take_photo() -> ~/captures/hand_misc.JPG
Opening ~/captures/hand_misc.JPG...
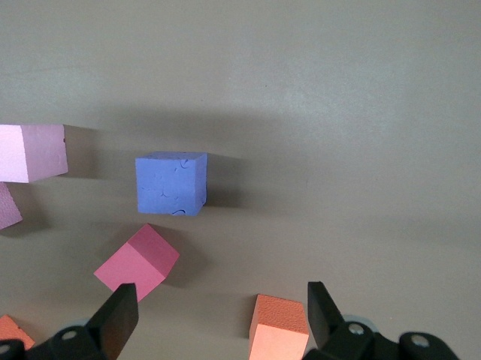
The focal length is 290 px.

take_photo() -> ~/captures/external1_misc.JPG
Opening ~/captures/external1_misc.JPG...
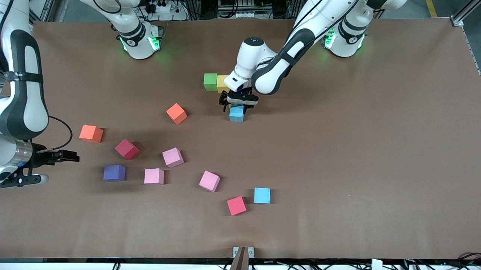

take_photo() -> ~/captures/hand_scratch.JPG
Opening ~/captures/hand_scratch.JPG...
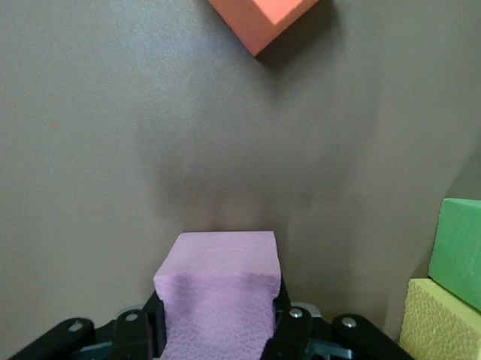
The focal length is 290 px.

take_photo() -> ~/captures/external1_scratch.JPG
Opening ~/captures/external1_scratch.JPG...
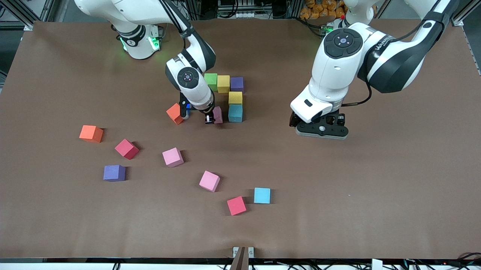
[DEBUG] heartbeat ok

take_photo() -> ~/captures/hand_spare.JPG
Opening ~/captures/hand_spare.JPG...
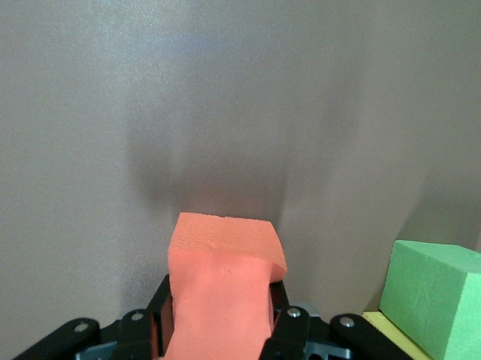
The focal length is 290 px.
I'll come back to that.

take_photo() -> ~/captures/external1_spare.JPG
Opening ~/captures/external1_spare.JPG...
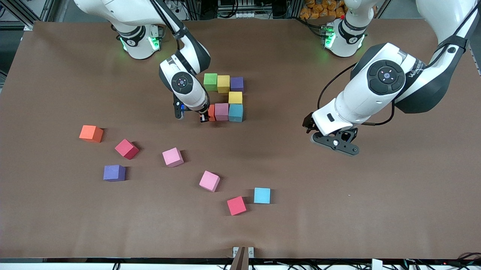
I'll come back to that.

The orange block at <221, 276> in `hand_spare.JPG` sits 5.2 inches from the camera.
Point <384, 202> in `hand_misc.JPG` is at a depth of 13.6 inches.
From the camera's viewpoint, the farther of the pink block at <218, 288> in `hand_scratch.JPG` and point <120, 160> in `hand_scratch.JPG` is point <120, 160> in `hand_scratch.JPG`.
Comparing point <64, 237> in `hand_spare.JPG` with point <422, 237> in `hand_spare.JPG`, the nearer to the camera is point <64, 237> in `hand_spare.JPG`.
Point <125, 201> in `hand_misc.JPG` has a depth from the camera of 14.4 inches.
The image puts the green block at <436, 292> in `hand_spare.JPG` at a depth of 7.2 inches.
